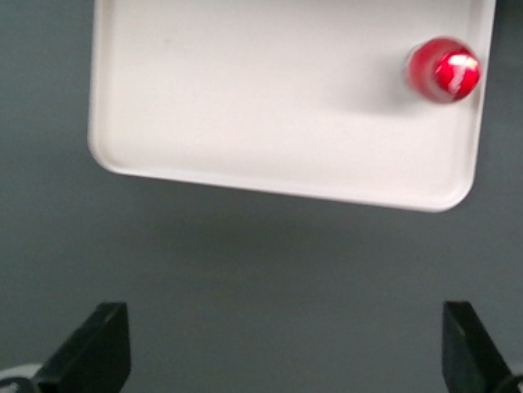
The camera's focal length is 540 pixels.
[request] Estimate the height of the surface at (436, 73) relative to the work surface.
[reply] 0.101m
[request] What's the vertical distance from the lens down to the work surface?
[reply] 0.505m
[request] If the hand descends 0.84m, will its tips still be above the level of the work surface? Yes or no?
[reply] no
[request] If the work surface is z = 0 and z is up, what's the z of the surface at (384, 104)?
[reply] 0.000m
